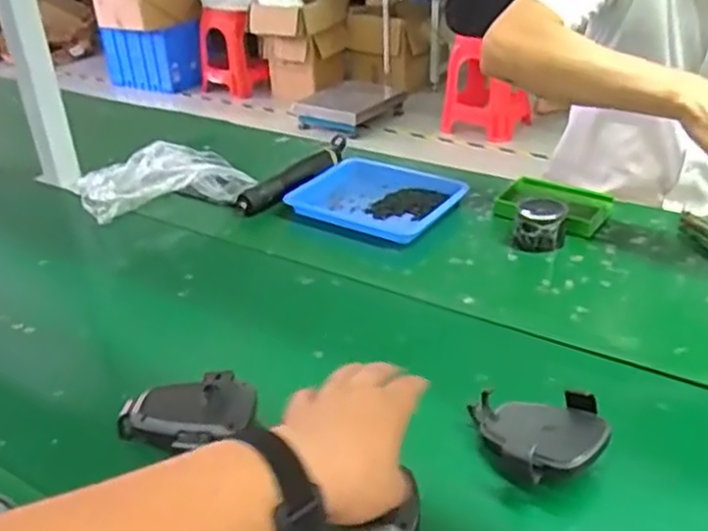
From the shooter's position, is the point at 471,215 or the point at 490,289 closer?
the point at 490,289

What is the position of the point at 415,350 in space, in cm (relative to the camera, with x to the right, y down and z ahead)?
(6.3, 8.6, 70.0)

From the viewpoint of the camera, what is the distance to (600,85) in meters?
0.786

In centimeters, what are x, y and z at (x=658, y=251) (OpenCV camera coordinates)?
(37.9, -1.8, 83.6)

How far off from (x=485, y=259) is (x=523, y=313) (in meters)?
0.116

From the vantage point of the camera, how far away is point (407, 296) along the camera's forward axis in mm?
784

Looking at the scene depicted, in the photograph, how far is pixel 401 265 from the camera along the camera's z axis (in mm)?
845

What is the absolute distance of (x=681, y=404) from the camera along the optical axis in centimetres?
61.5

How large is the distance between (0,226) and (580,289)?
1453 millimetres

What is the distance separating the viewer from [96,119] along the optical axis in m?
1.169

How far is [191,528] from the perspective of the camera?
0.302m

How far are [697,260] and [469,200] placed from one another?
314 mm

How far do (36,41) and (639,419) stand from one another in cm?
97.3

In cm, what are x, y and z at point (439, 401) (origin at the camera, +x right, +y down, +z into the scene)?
(8.0, 12.7, 64.0)

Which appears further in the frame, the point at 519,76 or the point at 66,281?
the point at 66,281

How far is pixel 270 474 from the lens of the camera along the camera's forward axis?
350 millimetres

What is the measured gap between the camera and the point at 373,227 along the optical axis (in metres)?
0.943

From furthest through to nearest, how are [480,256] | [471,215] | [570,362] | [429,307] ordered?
[471,215] > [480,256] > [429,307] > [570,362]

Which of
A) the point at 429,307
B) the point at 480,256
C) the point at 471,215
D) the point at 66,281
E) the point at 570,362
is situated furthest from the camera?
the point at 66,281

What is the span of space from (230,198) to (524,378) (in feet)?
1.851

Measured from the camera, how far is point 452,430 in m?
0.609

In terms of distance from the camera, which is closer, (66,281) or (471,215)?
(471,215)

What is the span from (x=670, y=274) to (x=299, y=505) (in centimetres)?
59.9
